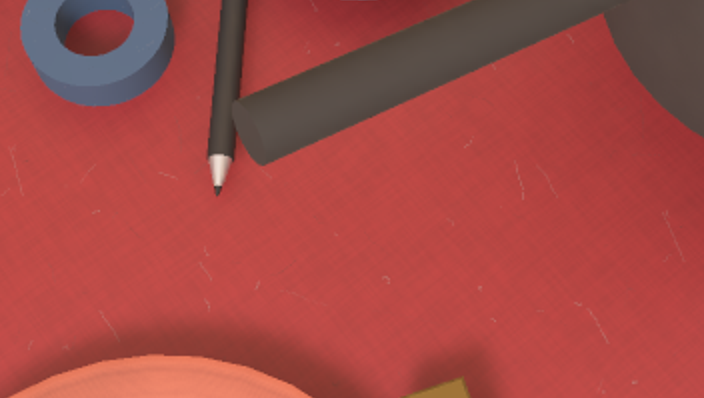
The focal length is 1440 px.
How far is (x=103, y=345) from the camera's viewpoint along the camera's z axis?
1.860ft

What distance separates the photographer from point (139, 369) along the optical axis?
0.54m

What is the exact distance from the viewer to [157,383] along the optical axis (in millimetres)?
540

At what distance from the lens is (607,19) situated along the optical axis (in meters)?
0.61
